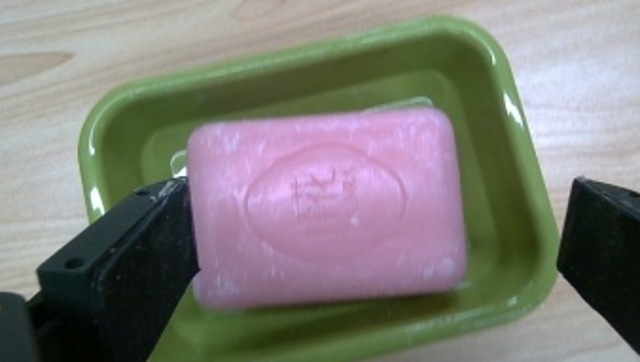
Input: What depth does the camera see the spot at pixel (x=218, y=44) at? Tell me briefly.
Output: I'd say 6.3 inches.
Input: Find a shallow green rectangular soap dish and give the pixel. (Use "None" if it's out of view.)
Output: (x=512, y=133)
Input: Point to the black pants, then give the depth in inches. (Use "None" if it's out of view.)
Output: None
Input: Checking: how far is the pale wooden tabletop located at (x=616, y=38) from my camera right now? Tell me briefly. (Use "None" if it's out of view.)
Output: Roughly 6.1 inches from the viewpoint.
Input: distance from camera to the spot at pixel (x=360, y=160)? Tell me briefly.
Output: The depth is 4.2 inches.
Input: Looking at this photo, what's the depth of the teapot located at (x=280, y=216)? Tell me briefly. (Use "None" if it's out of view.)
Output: None
